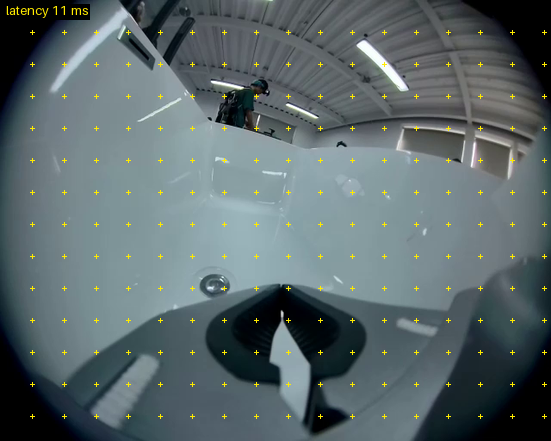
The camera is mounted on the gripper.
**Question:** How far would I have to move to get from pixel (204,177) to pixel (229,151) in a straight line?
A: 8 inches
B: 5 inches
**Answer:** A

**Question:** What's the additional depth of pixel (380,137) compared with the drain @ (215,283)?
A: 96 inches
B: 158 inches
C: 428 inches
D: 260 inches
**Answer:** A

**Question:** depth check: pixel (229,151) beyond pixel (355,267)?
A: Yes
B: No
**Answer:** A

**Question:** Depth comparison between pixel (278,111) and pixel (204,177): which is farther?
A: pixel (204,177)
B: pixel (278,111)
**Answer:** B

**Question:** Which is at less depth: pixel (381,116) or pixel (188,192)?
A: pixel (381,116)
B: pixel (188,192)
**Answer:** B

